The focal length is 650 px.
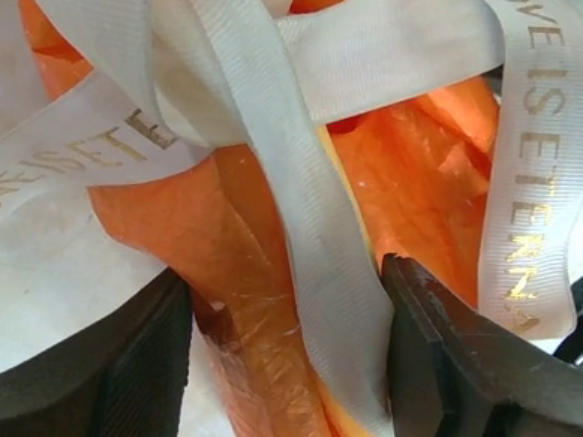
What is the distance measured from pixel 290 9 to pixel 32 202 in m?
0.086

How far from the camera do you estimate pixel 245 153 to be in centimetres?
12.4

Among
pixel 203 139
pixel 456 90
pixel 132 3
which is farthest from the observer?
pixel 456 90

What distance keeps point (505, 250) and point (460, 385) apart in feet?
0.289

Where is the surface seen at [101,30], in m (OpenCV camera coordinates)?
(-0.030, -0.029, 0.099)

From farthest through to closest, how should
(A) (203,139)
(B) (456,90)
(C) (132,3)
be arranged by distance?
(B) (456,90)
(A) (203,139)
(C) (132,3)

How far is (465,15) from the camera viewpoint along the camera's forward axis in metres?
0.140

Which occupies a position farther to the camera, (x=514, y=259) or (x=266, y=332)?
(x=514, y=259)

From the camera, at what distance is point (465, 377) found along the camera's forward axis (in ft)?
0.270

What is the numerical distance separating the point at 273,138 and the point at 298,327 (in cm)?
4.0

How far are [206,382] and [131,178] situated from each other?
0.107 m

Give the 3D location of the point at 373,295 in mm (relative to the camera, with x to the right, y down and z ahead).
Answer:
(17, 16, 132)

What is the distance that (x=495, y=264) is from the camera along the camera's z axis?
16.5 centimetres

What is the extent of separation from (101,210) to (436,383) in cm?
7.9

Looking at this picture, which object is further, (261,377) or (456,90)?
(456,90)

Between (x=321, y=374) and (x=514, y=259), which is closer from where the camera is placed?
(x=321, y=374)

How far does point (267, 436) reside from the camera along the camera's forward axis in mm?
138

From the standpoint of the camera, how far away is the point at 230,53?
10.7 centimetres

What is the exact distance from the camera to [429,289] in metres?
0.123

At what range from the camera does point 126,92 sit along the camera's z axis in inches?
4.18

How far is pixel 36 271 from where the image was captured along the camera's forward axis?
0.577 feet

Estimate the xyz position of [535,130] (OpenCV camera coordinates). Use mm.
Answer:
(59, -21, 154)

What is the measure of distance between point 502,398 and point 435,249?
9.6cm
